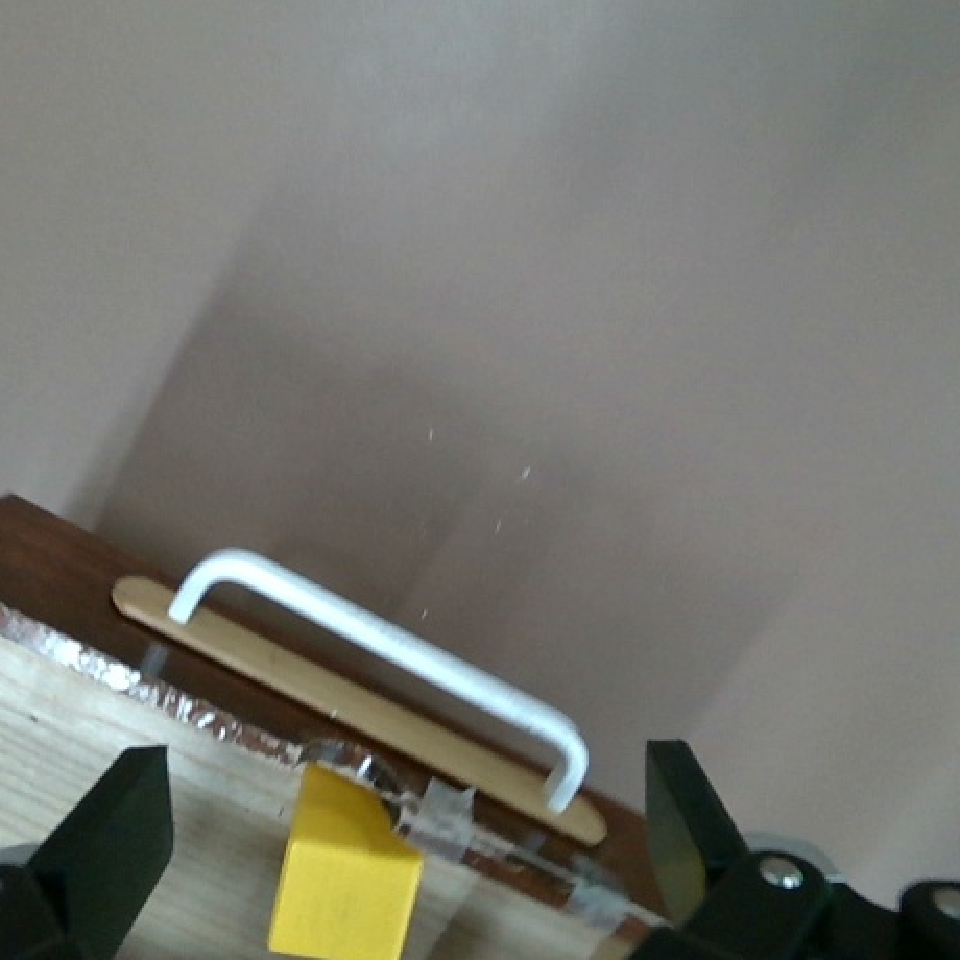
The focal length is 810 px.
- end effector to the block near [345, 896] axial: 11.2 cm
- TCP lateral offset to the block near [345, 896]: 3.0 cm left
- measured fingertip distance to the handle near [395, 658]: 13.0 cm
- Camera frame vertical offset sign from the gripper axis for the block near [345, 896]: Down
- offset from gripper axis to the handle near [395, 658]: 1.2 cm left; 2.6 cm down
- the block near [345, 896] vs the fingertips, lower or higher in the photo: Lower
